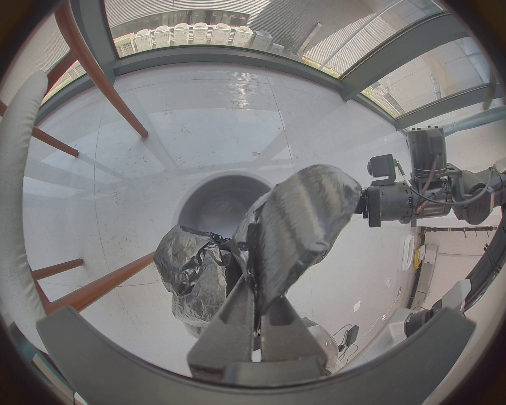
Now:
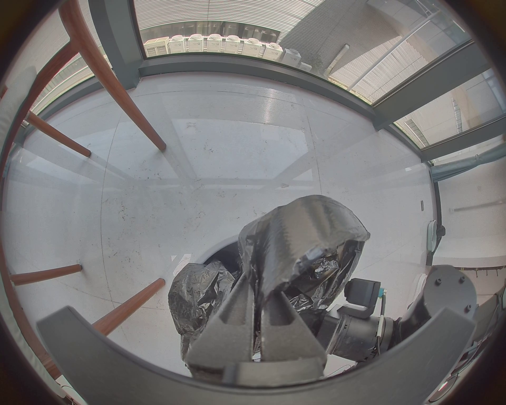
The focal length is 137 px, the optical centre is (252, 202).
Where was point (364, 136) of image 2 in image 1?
[335, 109]
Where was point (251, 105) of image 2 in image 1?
[224, 89]
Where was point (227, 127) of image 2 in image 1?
[203, 111]
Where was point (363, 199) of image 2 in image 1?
[337, 165]
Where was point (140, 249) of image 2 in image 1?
[137, 226]
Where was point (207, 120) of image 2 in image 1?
[185, 106]
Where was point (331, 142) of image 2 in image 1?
[301, 115]
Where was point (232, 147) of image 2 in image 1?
[210, 127]
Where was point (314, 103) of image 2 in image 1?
[283, 82]
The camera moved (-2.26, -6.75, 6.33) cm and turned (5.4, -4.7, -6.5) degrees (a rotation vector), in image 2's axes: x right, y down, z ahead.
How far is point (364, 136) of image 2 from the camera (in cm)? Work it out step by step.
Match in image 1: (335, 109)
Lens distortion: too large to triangulate
Depth by eye: about 63.4 cm
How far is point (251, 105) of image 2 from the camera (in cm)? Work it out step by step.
Match in image 1: (224, 89)
Lens distortion: too large to triangulate
Depth by eye: about 47.1 cm
